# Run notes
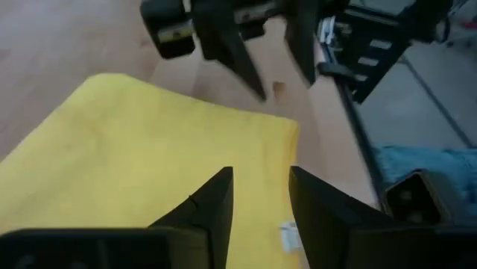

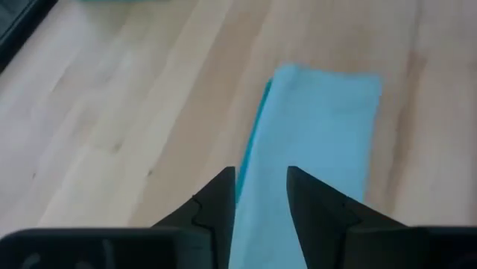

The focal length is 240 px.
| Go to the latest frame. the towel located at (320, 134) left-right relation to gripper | Right |
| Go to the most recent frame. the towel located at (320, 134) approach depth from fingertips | 8.9 centimeters |
